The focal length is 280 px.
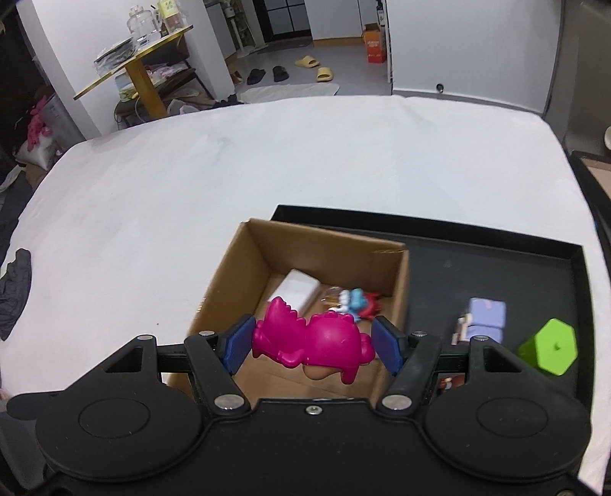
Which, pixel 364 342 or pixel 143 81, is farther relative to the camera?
pixel 143 81

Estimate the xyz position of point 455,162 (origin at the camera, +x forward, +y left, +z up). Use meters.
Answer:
(0.398, -0.225, 0.143)

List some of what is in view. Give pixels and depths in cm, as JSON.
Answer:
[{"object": "lilac block", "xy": [485, 318], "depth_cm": 22.2}, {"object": "black tray", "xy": [496, 252], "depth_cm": 29.3}, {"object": "open cardboard box", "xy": [233, 274], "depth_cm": 25.5}, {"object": "green hexagonal block", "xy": [550, 347], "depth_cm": 18.4}, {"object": "magenta dinosaur toy", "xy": [313, 337], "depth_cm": 12.4}]

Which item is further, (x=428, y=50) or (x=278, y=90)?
(x=278, y=90)

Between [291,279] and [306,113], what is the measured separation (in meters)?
0.419

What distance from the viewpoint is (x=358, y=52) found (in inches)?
74.42

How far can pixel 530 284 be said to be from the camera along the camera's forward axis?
0.860ft

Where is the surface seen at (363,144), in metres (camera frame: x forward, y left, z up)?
(0.463, -0.087, 0.188)

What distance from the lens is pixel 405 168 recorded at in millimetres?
409

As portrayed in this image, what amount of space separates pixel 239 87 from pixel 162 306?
1.996m

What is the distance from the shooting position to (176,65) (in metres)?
1.264

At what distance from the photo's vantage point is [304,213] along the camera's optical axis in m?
0.355

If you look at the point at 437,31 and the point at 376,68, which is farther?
the point at 376,68

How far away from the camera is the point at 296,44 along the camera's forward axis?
2296 mm

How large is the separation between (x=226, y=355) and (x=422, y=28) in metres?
1.513

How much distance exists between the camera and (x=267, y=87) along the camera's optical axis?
66.01 inches

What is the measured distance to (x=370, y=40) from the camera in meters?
1.578

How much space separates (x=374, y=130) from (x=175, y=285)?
42.2 cm
